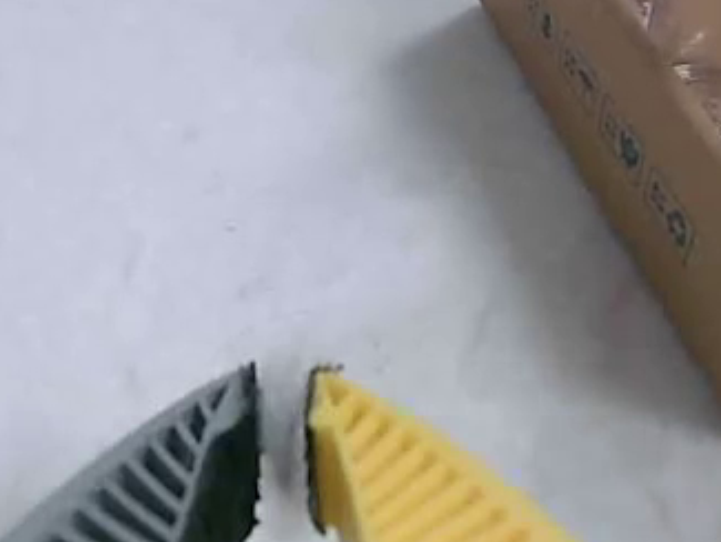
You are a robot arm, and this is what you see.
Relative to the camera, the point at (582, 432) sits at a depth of 24 centimeters.
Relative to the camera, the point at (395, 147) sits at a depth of 30 centimeters.
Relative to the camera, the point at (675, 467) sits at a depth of 23 centimeters.
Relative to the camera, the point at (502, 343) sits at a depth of 25 centimeters.
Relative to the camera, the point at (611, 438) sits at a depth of 24 centimeters.
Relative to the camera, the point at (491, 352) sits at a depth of 25 centimeters.
